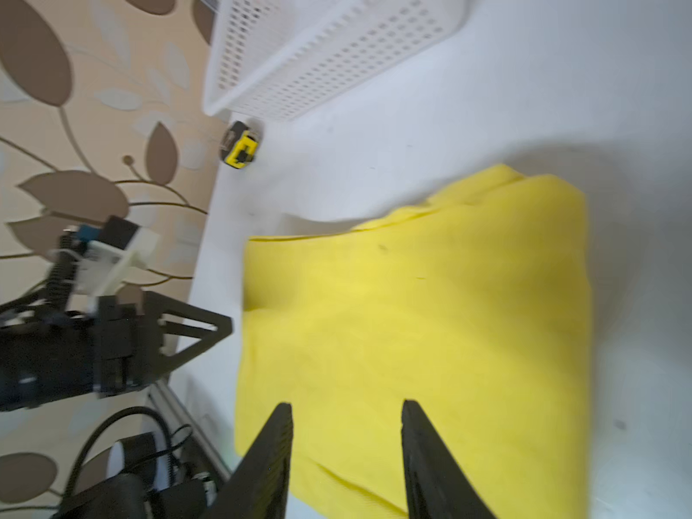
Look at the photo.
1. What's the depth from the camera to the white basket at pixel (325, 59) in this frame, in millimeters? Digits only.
291
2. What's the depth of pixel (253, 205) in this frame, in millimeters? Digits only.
461
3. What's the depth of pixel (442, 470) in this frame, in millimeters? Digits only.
69
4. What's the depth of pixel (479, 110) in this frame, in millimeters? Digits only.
243
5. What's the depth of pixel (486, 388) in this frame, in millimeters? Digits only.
190
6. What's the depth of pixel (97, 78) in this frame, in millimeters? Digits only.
511
